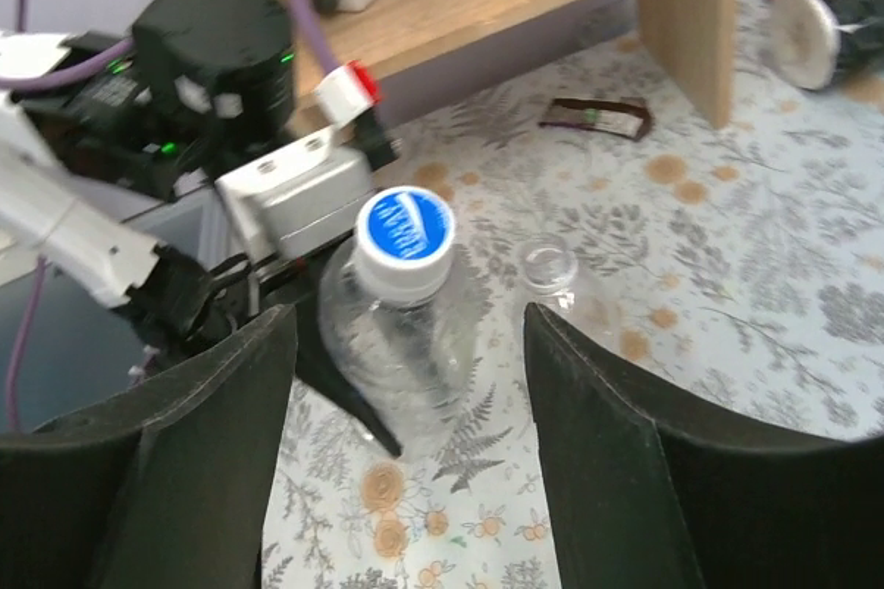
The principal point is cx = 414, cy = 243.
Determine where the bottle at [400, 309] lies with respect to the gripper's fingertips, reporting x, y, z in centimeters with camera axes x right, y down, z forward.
(-0.3, 0.2, 3.9)
